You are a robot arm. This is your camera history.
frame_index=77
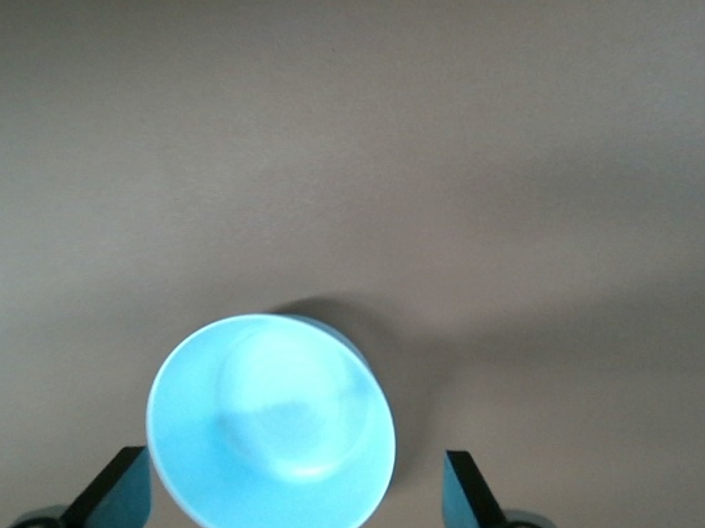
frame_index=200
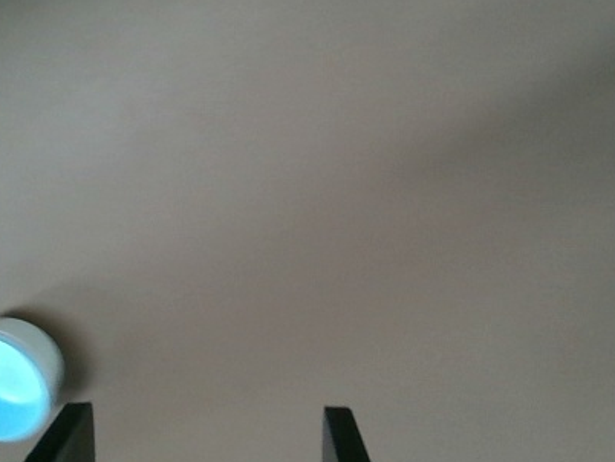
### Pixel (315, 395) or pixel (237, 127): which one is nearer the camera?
Pixel (237, 127)

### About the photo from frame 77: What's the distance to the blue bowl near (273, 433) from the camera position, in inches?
10.9 in

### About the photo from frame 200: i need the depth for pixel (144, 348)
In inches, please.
23.2 in

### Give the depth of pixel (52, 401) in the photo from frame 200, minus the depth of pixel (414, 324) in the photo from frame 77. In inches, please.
12.2 in

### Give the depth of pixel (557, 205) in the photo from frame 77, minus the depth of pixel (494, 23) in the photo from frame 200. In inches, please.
-9.0 in

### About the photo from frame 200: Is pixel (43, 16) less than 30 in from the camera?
Yes

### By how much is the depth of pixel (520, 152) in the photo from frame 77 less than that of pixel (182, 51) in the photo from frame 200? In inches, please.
9.9 in

